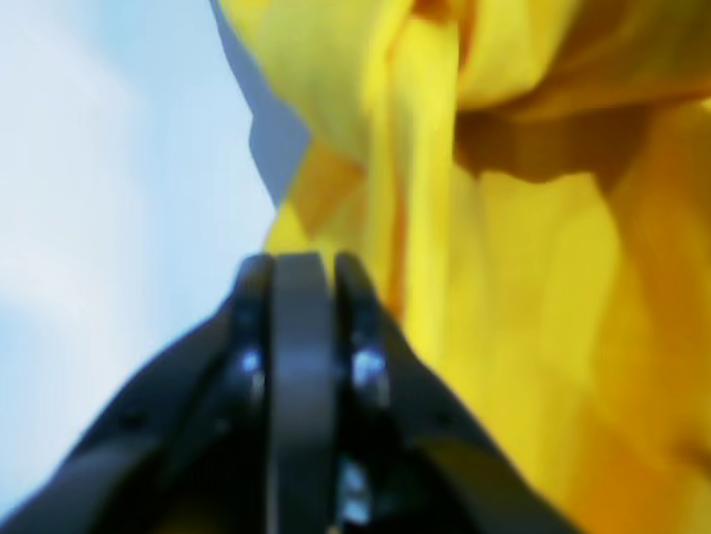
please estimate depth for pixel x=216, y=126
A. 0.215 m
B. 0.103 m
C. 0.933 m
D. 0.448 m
A
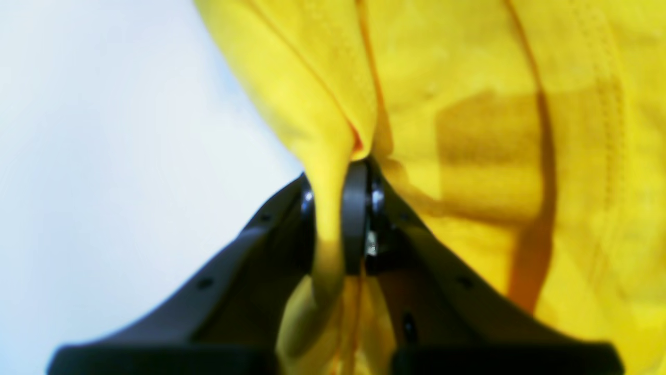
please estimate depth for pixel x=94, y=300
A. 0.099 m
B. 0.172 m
B
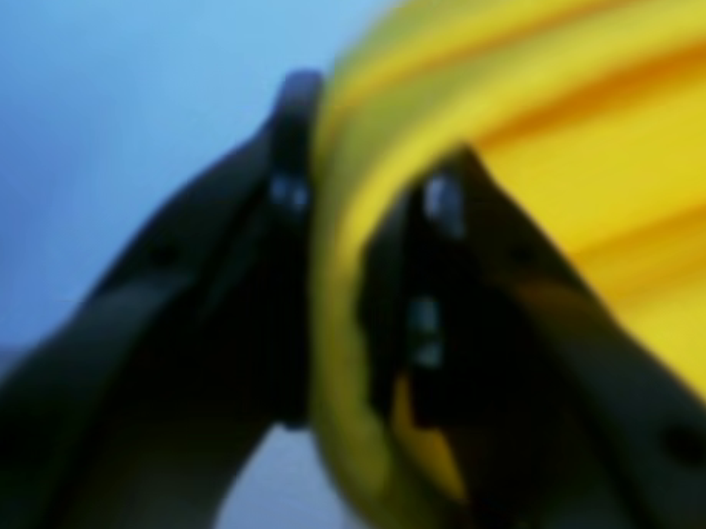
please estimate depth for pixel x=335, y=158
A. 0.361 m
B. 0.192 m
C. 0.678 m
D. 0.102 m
D
